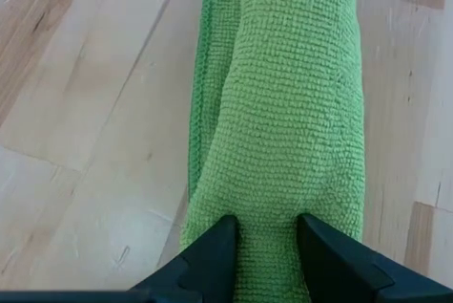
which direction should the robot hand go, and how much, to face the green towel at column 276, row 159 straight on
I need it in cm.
right 0.3, up 2.5

